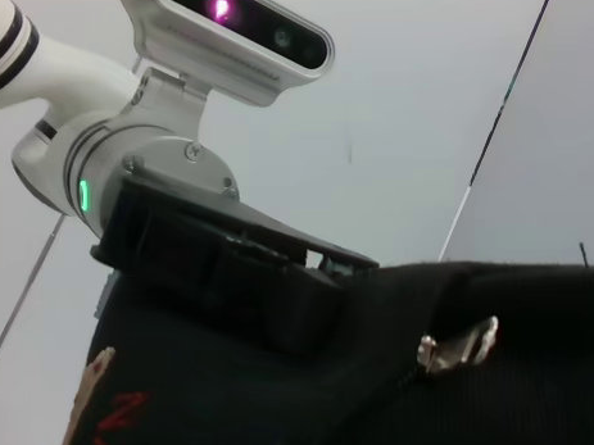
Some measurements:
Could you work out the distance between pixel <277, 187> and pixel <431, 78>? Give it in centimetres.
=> 22.6 centimetres
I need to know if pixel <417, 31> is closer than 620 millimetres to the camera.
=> no
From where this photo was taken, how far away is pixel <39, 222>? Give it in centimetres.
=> 72.6 centimetres
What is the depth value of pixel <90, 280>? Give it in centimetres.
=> 74.7 centimetres
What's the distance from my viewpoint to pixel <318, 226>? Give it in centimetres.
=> 83.1 centimetres
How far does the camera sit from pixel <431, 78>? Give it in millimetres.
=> 881 millimetres
